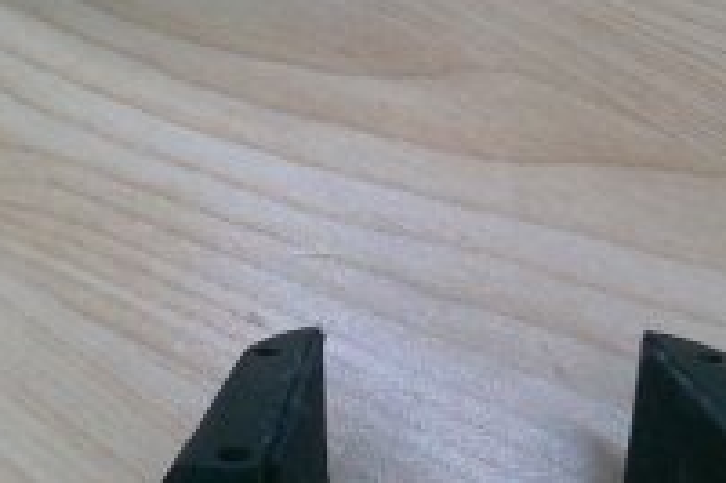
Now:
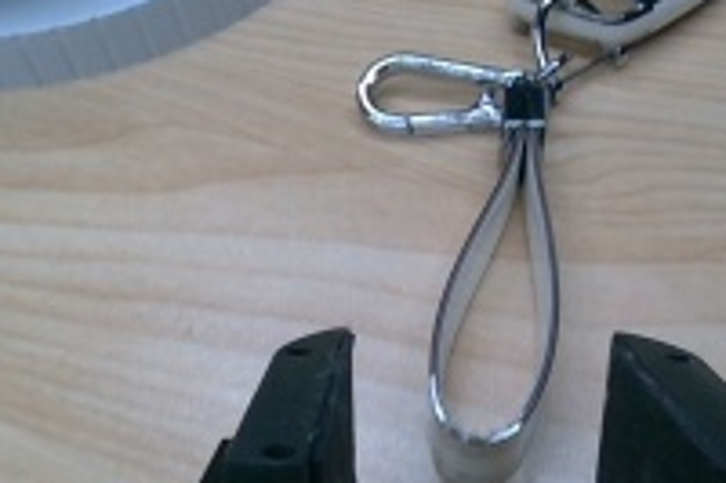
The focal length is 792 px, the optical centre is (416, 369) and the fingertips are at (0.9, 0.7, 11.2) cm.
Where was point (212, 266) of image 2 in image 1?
[585, 281]
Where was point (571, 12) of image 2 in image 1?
out of view
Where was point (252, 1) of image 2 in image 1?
out of view
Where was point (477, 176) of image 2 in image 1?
out of view
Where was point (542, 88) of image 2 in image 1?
out of view
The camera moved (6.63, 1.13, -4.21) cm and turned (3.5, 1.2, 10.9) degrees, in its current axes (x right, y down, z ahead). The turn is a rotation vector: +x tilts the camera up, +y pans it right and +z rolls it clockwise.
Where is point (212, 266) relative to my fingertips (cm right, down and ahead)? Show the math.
In image 1: (585, 281)
Lens distortion: small
Without the rotation = (585, 281) rotated by (-3.5, -1.2, -10.9) degrees = (552, 301)
Disparity in x = 552 - 212 = 340 px
Pixels from centre = 552 - 416 = 136 px
Depth = (focal length · move right - pixels from centre · move ahead) / disparity = (792 · 6.63 - 136 · (-4.21)) / 340 = (5250.96 - (-572.56)) / 340 = 5823.52 / 340 = 17.1 cm
Right of the camera = (x - centre x) · depth / focal length = (212 - 416) · 17.1 / 792 = -4.4 cm
Down from the camera = (y - centre y) · depth / focal length = (266 - 369) · 17.1 / 792 = -2.2 cm
Offset = (right, down, depth) - fingertips = (-4.4, -2.2, 17.1) - (0.9, 0.7, 11.2) = (-5.3, -2.9, 5.9) cm
Between the fingers? no
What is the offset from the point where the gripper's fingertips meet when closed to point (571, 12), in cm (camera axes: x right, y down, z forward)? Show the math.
In image 1: out of view, so can't triangulate
Depth by eye ≈ 18.8 cm
Right of the camera = (x - centre x) · depth / focal length = (571 - 416) · 18.8 / 792 = 3.7 cm
Down from the camera = (y - centre y) · depth / focal length = (12 - 369) · 18.8 / 792 = -8.5 cm
Offset = (right, down, depth) - fingertips = (3.7, -8.5, 18.8) - (0.9, 0.7, 11.2) = (2.8, -9.2, 7.6) cm
Between the fingers? no
